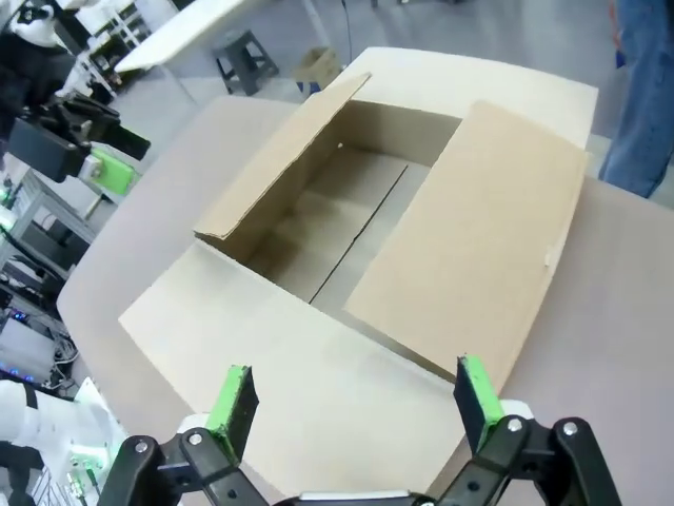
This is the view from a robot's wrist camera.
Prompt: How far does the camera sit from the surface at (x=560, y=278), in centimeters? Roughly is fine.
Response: The camera is 35 cm from the surface at (x=560, y=278).

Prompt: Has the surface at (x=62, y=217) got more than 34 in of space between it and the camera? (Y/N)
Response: Y

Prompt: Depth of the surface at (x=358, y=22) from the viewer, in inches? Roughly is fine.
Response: About 96 in.

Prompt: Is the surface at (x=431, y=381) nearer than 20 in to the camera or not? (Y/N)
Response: Y

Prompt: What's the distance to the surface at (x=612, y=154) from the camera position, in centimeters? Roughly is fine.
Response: Its depth is about 92 cm.

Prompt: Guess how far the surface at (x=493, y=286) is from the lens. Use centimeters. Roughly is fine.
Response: Approximately 26 cm.

